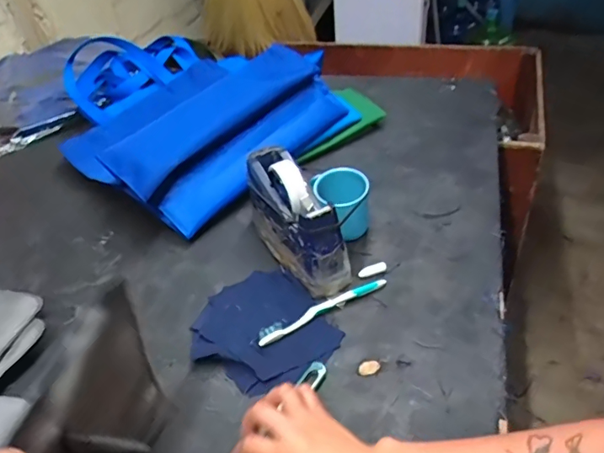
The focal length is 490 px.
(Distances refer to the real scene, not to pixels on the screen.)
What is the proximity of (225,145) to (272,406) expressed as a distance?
455 mm

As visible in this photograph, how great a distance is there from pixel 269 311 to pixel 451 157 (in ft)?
1.472

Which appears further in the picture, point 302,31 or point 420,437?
point 302,31

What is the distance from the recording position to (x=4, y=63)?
124.7 centimetres

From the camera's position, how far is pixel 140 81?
104.8 cm

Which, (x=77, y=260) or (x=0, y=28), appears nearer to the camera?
(x=77, y=260)

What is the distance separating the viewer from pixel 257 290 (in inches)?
25.16

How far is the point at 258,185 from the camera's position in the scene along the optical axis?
668 millimetres

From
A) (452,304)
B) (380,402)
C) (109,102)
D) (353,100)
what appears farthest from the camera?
(109,102)

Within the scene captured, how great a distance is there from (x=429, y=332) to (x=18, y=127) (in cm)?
90.5

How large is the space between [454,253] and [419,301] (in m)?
0.099

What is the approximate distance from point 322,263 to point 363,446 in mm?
224

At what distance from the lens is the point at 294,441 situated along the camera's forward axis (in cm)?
42.7

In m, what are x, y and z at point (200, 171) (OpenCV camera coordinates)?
(-0.154, -0.084, 0.752)

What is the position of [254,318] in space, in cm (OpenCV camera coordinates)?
(-5.7, 11.2, 59.8)

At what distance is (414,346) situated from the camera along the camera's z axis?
0.562 m

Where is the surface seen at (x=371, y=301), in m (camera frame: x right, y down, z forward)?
(0.086, 0.093, 0.616)

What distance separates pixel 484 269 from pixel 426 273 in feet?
0.240

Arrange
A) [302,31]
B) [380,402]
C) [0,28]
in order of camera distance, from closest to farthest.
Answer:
[380,402] < [0,28] < [302,31]

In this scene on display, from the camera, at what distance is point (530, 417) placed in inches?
51.27

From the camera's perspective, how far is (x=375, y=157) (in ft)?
2.838

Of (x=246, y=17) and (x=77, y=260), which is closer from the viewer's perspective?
(x=77, y=260)

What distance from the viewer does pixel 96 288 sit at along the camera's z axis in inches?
26.83
